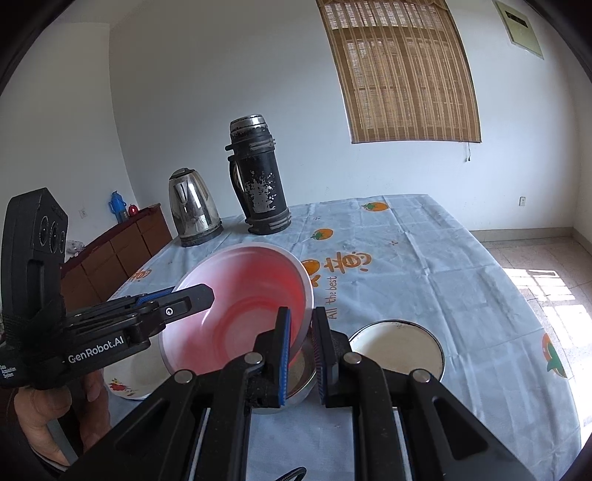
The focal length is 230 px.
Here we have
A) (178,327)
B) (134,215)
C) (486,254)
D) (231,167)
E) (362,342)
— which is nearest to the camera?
(178,327)

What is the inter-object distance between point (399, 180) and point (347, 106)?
0.730 m

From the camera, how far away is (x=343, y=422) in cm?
18.0

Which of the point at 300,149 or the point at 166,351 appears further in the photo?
the point at 300,149

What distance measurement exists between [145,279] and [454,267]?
750mm

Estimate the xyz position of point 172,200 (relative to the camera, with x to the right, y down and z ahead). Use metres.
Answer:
(-0.408, -0.176, 0.639)

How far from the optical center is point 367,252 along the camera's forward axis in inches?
17.63

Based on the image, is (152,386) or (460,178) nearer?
(152,386)

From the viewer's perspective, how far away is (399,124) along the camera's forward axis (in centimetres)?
144.9

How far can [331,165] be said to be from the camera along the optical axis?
5.623 ft

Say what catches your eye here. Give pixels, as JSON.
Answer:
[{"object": "floor", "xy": [543, 292]}]

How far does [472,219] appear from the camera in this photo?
1.610m

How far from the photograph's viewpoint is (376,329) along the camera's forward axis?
230 millimetres

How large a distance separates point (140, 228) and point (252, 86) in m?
1.770

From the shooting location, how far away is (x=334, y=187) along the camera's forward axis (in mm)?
1804

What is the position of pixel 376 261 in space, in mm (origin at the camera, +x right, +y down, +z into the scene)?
(147, 13, 413)

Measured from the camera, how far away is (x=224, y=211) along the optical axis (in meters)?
2.135

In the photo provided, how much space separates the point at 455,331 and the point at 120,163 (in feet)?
10.524
